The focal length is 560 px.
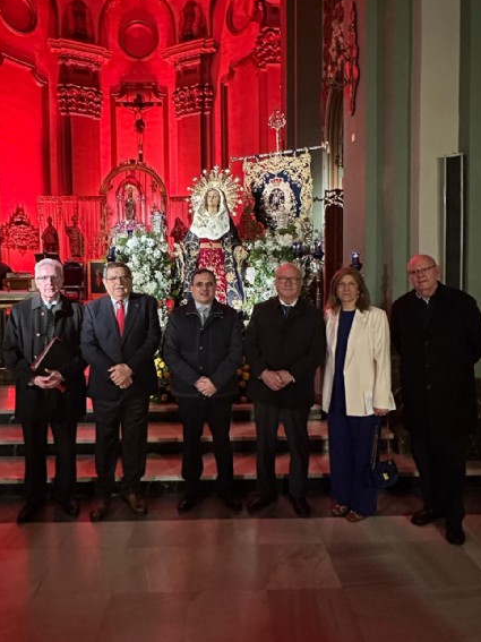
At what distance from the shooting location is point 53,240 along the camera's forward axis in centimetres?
1791

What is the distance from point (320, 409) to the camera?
607 centimetres

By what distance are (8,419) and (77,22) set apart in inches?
726

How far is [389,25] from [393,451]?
14.0 feet

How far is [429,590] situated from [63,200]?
677 inches

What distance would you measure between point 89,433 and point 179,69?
18.1 metres

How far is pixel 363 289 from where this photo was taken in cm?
413

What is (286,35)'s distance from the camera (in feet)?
39.0

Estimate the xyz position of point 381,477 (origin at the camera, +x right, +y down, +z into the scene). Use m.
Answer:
(1.03, 1.13, 4.18)

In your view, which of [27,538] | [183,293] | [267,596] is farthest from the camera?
[183,293]

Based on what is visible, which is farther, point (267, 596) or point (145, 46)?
point (145, 46)

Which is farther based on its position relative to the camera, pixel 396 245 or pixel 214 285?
pixel 396 245

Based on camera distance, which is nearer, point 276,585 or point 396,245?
point 276,585

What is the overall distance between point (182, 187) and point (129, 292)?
1691 centimetres

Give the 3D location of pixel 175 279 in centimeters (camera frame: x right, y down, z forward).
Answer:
(-80, -52, 694)

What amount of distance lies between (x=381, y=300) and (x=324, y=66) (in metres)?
4.99

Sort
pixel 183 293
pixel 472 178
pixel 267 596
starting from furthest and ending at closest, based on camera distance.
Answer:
1. pixel 183 293
2. pixel 472 178
3. pixel 267 596

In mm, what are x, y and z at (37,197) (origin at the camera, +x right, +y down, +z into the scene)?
(-6762, -4118, 18389)

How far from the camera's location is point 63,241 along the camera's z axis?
18.2m

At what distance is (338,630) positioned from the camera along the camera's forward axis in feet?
9.80

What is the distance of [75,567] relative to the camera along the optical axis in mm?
3598

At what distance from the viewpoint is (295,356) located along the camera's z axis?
4.26m

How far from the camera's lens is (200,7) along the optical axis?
1985cm
